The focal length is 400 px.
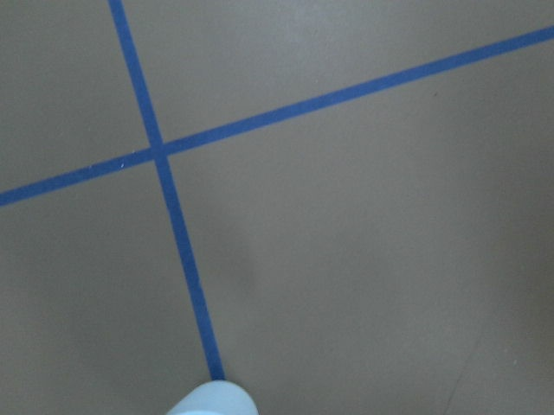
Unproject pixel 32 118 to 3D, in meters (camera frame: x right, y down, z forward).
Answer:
(-0.187, -0.067, 0.304)

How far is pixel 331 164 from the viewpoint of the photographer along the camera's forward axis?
304mm

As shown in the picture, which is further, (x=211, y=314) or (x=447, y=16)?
(x=447, y=16)

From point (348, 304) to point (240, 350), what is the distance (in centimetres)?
8.6

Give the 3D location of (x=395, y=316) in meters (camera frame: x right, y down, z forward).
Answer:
(0.087, 0.081, 0.294)

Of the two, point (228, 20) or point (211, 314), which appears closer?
point (211, 314)

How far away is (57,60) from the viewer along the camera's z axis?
1.011ft

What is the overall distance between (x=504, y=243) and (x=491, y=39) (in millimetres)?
162

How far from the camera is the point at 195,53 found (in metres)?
0.311

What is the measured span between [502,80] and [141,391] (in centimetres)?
36.0

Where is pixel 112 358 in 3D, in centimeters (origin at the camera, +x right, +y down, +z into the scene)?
(-11.9, 11.0, 28.8)

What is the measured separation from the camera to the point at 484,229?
0.990ft

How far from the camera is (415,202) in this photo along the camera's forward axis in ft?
0.993

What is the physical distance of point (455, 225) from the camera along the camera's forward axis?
30.2 centimetres

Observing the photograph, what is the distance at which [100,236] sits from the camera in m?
0.296

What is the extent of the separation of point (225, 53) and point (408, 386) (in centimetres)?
28.5

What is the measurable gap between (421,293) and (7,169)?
32.3 centimetres

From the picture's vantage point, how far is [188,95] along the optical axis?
12.12 inches

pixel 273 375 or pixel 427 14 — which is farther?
pixel 427 14

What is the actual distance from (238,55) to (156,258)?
168 mm

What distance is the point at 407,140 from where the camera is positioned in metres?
0.307
